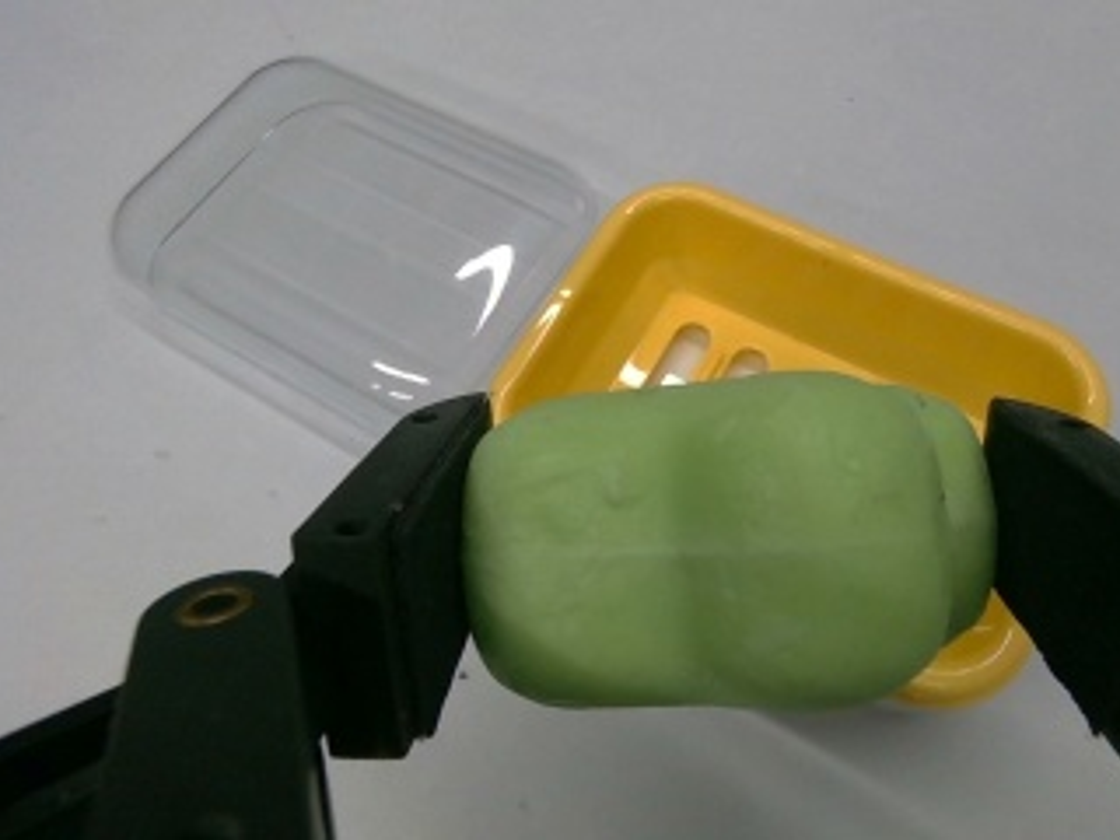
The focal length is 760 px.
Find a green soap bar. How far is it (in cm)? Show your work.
Location: (729, 533)
Opposite edges: (729, 383), (729, 705)
Size in the image = 705 - 383 = 322 px
Actual size ≈ 3.2 cm
Distance from the camera = focal length · actual size / size in the image = 760 · 3.2 / 322 = 7.6 cm
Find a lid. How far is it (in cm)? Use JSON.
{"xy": [348, 236], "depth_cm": 24.2}
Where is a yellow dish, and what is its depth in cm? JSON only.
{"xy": [712, 292], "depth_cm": 21.4}
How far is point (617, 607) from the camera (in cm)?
7.6
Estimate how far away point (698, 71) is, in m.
0.263
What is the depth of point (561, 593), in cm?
7.7
